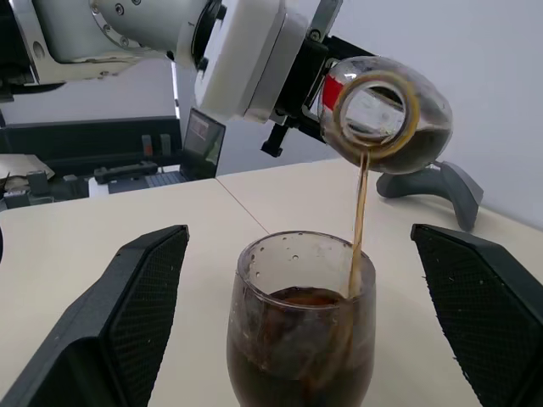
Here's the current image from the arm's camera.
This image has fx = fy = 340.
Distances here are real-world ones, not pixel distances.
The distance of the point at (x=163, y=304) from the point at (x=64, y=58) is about 18.6 cm.
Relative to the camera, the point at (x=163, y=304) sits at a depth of 8.0 cm.
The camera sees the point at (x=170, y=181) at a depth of 96.3 cm.
